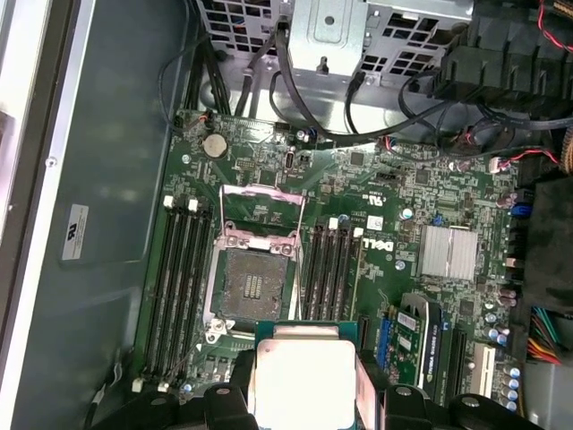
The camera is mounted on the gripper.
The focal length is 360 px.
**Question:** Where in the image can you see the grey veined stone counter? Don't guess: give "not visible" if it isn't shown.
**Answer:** not visible

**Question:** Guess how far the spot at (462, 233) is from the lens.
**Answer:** Approximately 11.7 inches.

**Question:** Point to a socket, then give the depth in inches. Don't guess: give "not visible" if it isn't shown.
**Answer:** (252, 285), 11.6 inches

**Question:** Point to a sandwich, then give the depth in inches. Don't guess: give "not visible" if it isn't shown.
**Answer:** not visible

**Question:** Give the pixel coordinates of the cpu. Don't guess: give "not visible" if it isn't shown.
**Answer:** (304, 376)

